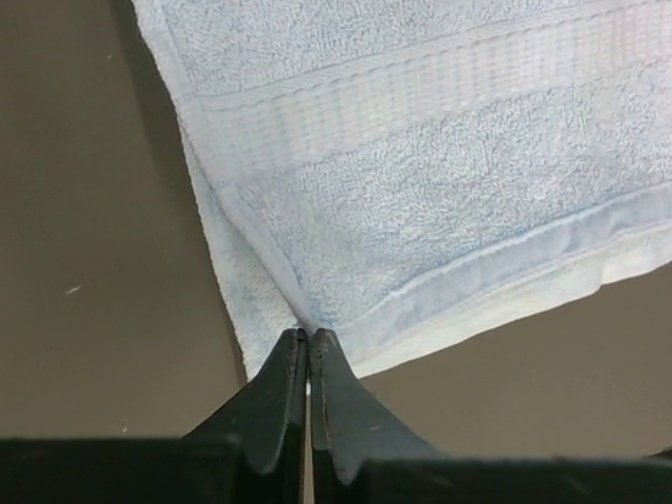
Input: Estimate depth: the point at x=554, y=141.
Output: 19.8 cm
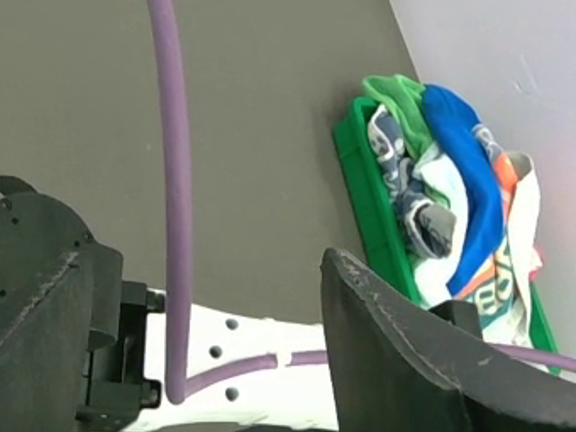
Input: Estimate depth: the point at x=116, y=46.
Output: 71.6 cm
